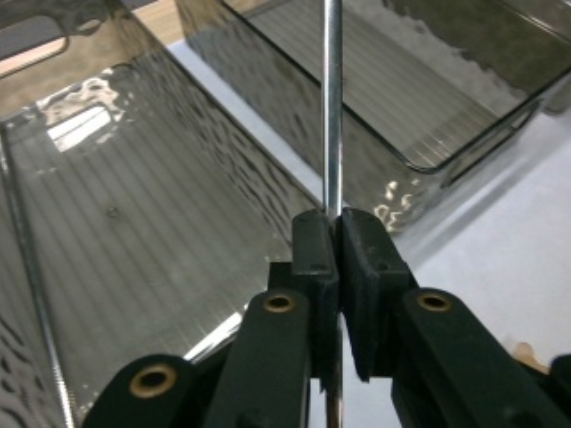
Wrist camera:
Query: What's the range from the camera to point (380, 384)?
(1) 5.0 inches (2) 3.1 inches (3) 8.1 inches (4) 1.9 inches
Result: 3
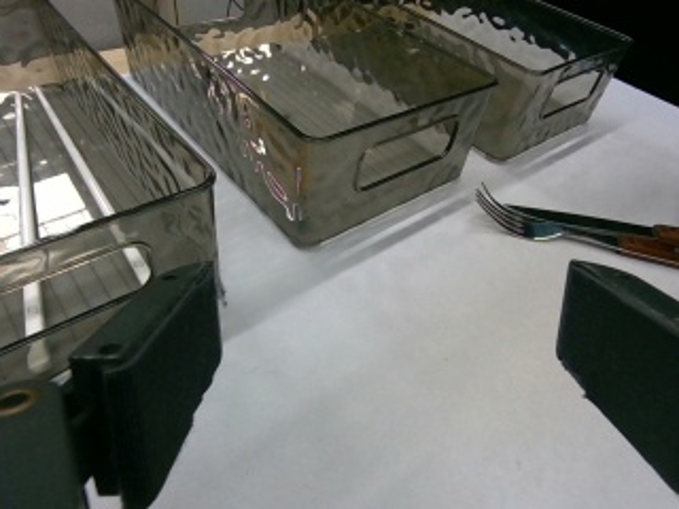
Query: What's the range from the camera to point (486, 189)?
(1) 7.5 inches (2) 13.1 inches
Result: 2
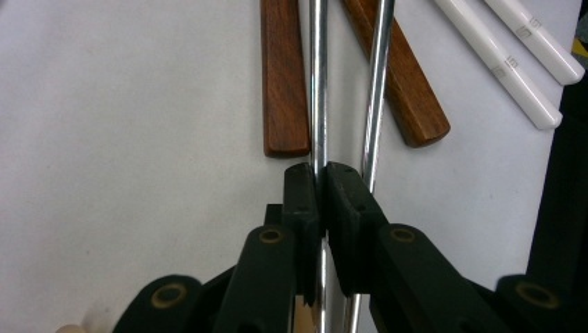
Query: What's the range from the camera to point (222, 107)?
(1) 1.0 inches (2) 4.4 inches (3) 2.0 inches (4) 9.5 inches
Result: 2
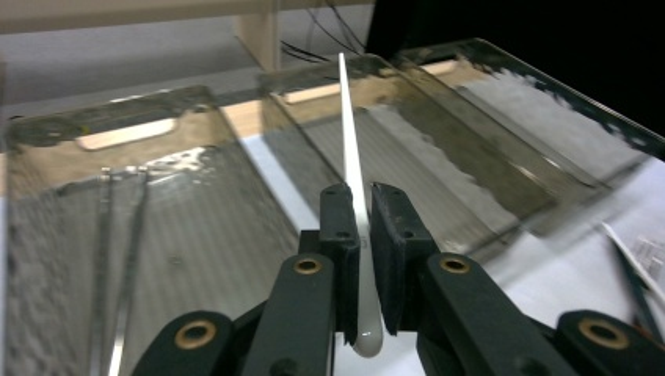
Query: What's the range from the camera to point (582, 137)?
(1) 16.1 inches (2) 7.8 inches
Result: 1
